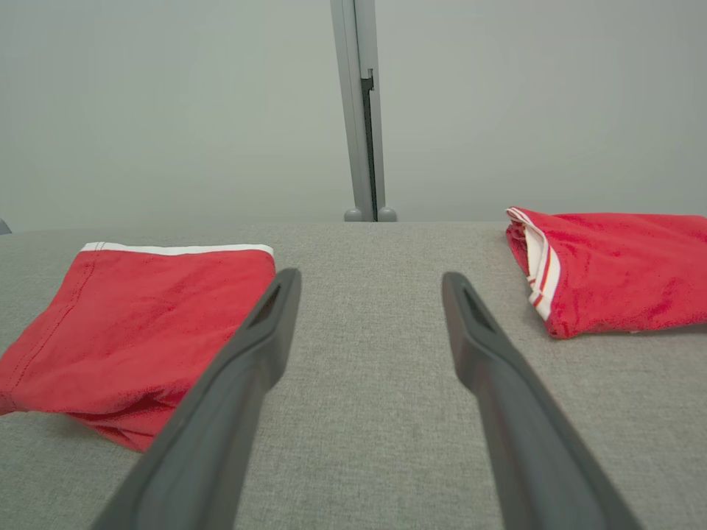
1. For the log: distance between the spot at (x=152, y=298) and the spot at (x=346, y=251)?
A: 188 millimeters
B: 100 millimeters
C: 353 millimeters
A
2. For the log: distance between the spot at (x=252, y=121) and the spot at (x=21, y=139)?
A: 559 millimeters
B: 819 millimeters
A
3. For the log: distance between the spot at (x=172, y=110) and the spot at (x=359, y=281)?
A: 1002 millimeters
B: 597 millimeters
B
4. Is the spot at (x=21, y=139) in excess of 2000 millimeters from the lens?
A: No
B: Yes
A
